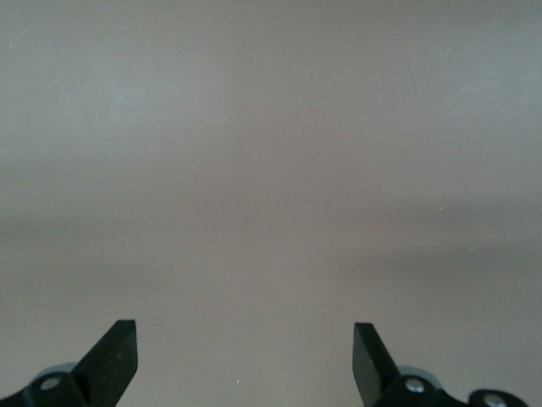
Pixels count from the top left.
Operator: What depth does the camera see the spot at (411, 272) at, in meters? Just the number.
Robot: 0.570
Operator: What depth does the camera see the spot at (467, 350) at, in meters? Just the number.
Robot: 0.589
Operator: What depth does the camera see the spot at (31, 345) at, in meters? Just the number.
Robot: 0.627
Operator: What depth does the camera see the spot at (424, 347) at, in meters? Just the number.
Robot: 0.592
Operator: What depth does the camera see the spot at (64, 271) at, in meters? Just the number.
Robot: 0.599
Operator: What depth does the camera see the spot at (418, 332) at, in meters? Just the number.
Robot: 0.588
